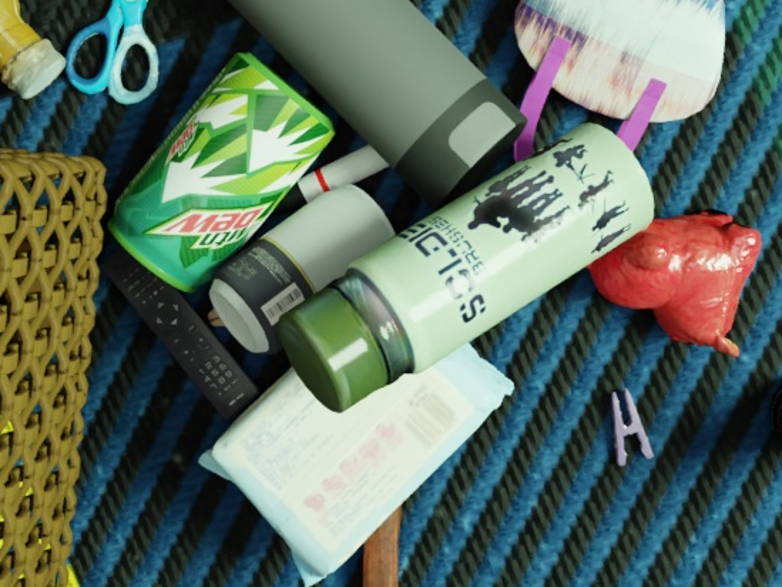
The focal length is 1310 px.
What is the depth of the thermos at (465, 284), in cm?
77.1
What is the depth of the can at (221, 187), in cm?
84.7
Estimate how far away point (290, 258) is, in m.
0.809
